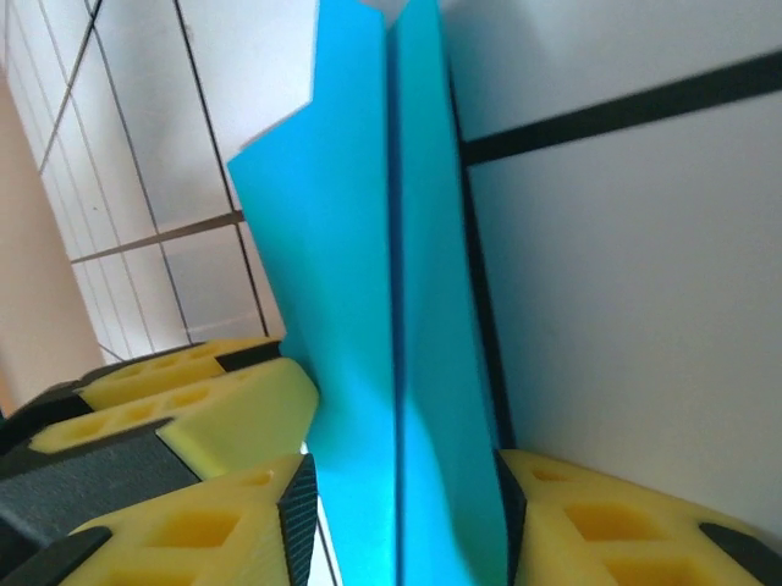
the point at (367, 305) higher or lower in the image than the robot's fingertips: higher
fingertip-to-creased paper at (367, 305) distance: 3 cm
